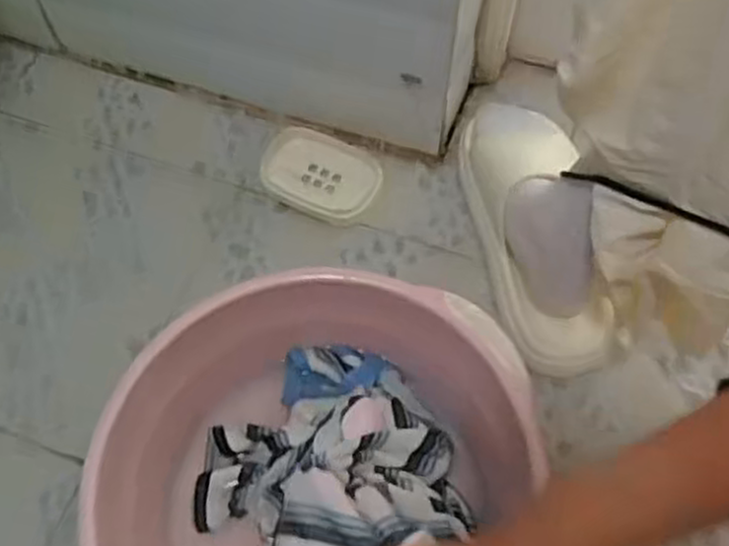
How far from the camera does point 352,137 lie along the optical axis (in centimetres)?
79.6

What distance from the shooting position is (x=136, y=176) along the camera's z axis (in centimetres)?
77.7

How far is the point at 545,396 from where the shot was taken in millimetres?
664

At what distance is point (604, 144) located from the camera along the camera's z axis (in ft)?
1.60

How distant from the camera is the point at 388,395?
0.63 meters

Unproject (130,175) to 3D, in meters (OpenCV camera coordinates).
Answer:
(-0.240, -0.100, 0.778)

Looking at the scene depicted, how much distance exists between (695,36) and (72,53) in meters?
0.68

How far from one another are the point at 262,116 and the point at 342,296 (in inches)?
11.44

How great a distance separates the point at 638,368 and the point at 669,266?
20.0 cm

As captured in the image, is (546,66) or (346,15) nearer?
(346,15)

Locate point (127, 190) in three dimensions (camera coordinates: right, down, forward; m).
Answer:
(-0.241, -0.084, 0.773)

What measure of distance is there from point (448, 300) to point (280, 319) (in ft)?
0.45

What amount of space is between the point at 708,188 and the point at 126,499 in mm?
470

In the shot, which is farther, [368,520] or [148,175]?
[148,175]

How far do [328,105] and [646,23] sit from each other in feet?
1.26

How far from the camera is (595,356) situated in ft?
2.16

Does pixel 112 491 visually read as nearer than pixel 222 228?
Yes

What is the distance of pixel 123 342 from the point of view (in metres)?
0.69

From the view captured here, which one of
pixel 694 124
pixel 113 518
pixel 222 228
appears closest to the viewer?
pixel 694 124

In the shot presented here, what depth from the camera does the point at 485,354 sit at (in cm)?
56.2

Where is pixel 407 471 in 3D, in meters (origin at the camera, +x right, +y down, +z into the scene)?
(0.031, 0.142, 0.566)

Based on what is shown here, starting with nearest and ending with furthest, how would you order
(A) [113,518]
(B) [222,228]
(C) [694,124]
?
(C) [694,124], (A) [113,518], (B) [222,228]

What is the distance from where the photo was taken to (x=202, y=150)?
2.568ft
